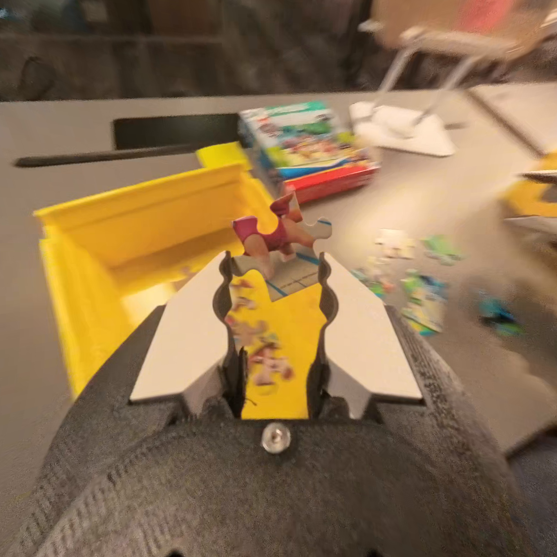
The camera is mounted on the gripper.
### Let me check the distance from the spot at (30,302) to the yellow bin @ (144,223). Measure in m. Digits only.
0.162

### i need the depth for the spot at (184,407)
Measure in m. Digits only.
0.062

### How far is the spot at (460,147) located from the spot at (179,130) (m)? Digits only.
0.642

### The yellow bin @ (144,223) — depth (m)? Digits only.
0.281

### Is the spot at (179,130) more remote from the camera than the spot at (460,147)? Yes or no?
No.

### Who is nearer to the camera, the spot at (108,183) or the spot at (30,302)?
spot at (30,302)

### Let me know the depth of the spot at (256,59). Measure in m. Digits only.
2.036

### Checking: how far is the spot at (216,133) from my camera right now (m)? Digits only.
0.461

